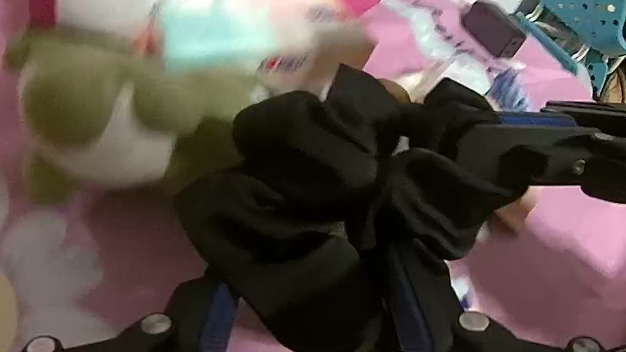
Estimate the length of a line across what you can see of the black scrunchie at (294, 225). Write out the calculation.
Physical size ≈ 7.1 cm
Edges: (243, 110), (443, 269)
Size in the image = √((443 − 243)² + (269 − 110)²) = 256 px
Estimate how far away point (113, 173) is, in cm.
12.6
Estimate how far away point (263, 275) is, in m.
0.10
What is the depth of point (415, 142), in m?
0.12
